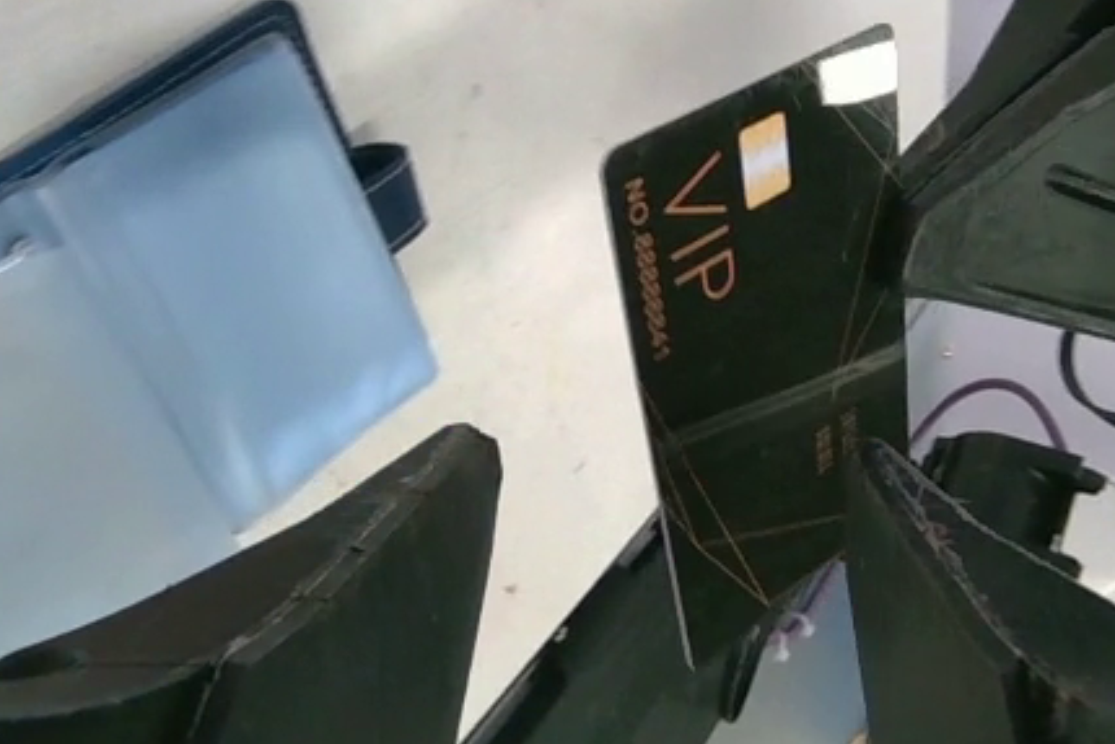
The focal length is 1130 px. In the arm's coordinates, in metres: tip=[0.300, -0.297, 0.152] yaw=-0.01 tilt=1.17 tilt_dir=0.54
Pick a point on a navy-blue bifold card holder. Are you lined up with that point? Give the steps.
Navy-blue bifold card holder: pixel (1, 423)
Going straight down, the gripper lands at: (663, 455)
Error right in the image ≈ -0.013 m
Error up in the image ≈ -0.019 m (measured in the arm's xy plane; from this camera angle, the point appears above the landing spot)
Image right, in the arm's axes = (cos(yaw), sin(yaw)) = (cos(-0.01), sin(-0.01)) = (1.000, -0.010)
Image up, in the arm's axes = (-sin(yaw), cos(yaw)) = (0.010, 1.000)
Move = error right * image right + error up * image up = -0.013 * (1.000, -0.010) + (-0.019) * (0.010, 1.000) = (-0.013, -0.019) m
New position = tip + move = (0.300, -0.297) + (-0.013, -0.019) = (0.287, -0.316) m
Length of the move = sqrt((-0.013)^2 + (-0.019)^2) = 0.023 m
Lined up (within 0.02 m)? 0.023 >= 0.02, so no
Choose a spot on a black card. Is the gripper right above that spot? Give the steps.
Black card: pixel (750, 190)
Going straight down, the gripper lands at: (663, 455)
Error right in the image ≈ 0.012 m
Error up in the image ≈ 0.035 m
Image right, in the arm's axes = (cos(yaw), sin(yaw)) = (cos(-0.01), sin(-0.01)) = (1.000, -0.010)
Image up, in the arm's axes = (-sin(yaw), cos(yaw)) = (0.010, 1.000)
Move = error right * image right + error up * image up = 0.012 * (1.000, -0.010) + 0.035 * (0.010, 1.000) = (0.012, 0.035) m
New position = tip + move = (0.300, -0.297) + (0.012, 0.035) = (0.312, -0.262) m
Length of the move = sqrt(0.012^2 + 0.035^2) = 0.037 m
Lined up (within 0.02 m)? 0.037 >= 0.02, so no
